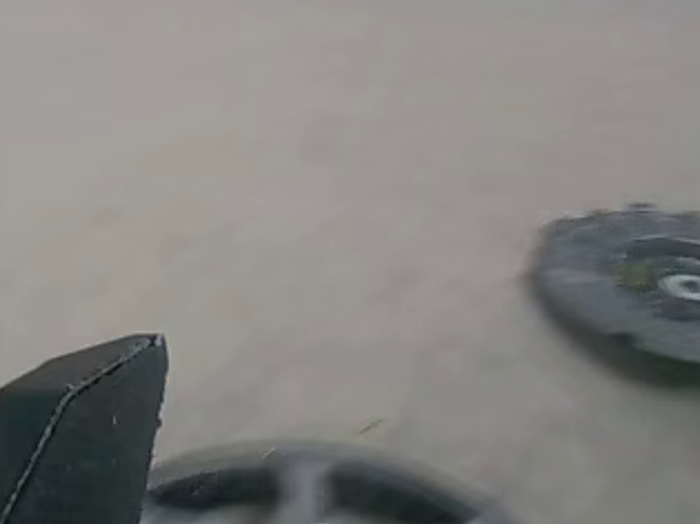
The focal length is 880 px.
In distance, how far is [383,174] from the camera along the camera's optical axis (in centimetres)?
26.3

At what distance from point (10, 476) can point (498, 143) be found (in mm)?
251

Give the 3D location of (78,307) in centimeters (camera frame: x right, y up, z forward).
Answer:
(-5.8, -1.0, 18.8)

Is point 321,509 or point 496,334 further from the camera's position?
point 496,334

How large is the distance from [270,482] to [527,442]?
2.72 inches

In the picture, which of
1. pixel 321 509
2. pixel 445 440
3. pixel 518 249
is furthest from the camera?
pixel 518 249

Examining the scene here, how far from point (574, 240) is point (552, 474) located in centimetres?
8.3

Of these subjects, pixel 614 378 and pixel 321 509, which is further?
pixel 614 378

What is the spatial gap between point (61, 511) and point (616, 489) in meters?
0.139

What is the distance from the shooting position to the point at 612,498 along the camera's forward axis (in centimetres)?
18.0

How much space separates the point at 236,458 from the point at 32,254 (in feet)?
0.237

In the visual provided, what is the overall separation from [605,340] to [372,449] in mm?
80

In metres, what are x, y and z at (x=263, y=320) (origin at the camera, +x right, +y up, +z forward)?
(-0.019, -0.013, 0.199)

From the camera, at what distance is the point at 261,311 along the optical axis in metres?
0.201

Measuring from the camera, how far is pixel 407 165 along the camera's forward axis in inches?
10.68

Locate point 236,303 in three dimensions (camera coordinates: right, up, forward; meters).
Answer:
(-0.026, -0.009, 0.201)

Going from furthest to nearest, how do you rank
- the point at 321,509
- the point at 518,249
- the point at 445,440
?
the point at 518,249, the point at 445,440, the point at 321,509

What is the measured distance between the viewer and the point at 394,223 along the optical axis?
24.4cm

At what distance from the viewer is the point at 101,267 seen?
201mm

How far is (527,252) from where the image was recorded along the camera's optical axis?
247 mm

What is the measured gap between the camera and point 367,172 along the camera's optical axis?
0.262m

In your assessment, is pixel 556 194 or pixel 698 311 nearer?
pixel 698 311

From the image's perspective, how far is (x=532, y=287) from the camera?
23.5 cm
